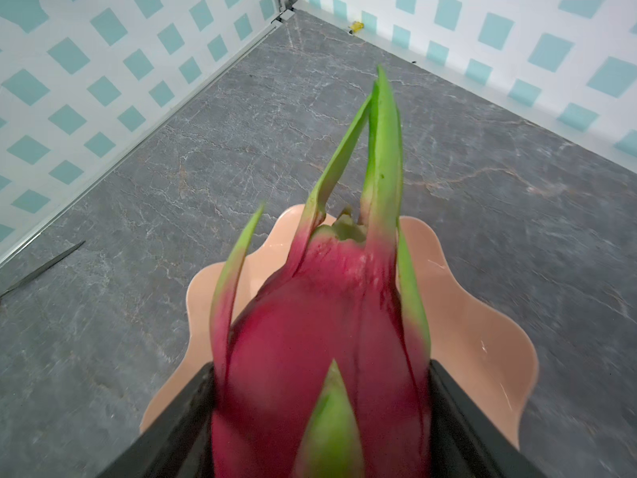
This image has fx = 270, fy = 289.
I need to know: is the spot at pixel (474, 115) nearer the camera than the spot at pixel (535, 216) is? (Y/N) N.
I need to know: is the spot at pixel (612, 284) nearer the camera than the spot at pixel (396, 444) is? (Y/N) N.
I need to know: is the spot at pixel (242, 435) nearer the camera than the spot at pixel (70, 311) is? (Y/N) Y.
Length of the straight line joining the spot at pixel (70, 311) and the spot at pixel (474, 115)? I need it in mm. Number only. 503
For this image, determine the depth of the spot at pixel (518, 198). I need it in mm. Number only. 262
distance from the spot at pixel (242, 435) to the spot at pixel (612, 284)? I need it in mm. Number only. 310
